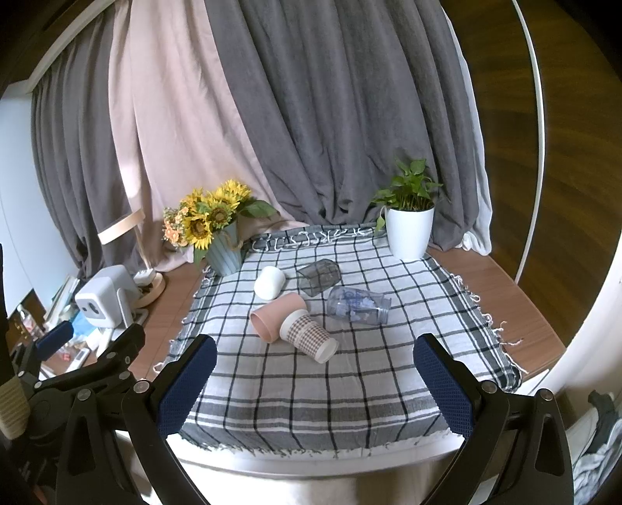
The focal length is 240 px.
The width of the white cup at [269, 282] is 6.5 cm.
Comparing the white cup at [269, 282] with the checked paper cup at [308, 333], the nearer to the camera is the checked paper cup.
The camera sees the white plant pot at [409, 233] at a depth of 58.4 cm.
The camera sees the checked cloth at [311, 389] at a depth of 36.6 cm.
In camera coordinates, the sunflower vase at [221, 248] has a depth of 65.1 cm.
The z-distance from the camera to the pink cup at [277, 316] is 44.7 cm.
